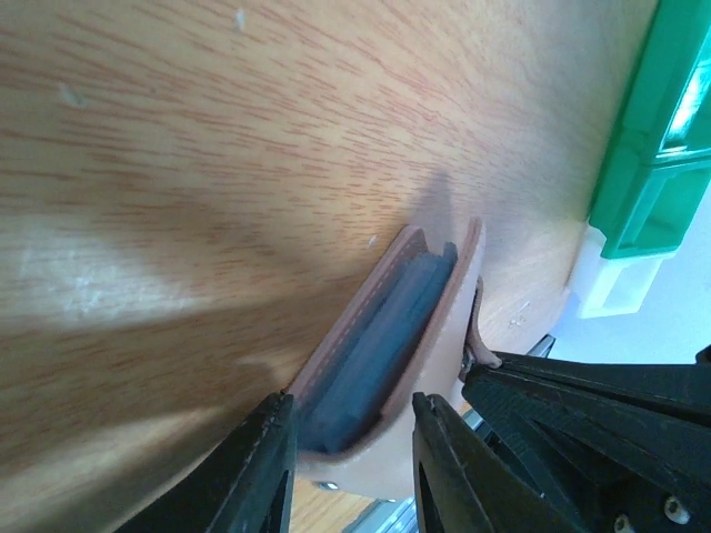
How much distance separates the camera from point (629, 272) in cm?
45.6

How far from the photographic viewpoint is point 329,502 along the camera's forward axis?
164 millimetres

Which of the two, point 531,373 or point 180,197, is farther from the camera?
point 531,373

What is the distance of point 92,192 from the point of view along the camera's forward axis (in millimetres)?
50

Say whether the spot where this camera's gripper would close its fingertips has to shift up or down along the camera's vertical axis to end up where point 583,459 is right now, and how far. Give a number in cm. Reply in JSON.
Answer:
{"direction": "down", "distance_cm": 3.4}

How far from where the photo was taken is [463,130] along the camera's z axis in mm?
122

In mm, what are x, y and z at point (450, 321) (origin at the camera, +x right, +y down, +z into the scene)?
(25, 15, 109)

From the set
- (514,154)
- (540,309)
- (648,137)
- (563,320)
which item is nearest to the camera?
(514,154)

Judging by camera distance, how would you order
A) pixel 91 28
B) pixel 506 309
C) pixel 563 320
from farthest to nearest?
pixel 563 320
pixel 506 309
pixel 91 28

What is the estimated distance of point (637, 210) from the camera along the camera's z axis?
0.36 meters

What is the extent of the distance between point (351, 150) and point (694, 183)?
493mm

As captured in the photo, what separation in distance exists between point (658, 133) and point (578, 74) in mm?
159

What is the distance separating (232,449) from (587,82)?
0.23 meters

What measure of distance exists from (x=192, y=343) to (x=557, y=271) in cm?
40.1

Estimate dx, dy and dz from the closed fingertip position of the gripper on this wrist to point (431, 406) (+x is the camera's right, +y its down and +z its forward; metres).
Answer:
(0.015, -0.005, -0.009)

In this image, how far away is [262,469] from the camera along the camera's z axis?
0.235 ft

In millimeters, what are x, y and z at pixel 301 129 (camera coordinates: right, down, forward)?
(-8, -22, 73)

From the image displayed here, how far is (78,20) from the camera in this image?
0.04 meters

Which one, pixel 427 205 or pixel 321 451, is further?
pixel 427 205

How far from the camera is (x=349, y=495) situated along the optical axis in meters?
0.18

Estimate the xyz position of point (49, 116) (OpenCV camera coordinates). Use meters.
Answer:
(-0.031, -0.015, 0.044)

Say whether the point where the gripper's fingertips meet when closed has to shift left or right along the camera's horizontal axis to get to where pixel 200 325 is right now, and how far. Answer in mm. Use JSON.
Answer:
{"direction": "left", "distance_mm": 26}

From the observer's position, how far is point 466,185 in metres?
0.14

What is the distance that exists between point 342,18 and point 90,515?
0.299 feet

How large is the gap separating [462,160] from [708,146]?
0.29 meters

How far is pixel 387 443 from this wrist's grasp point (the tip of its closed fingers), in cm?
1.1
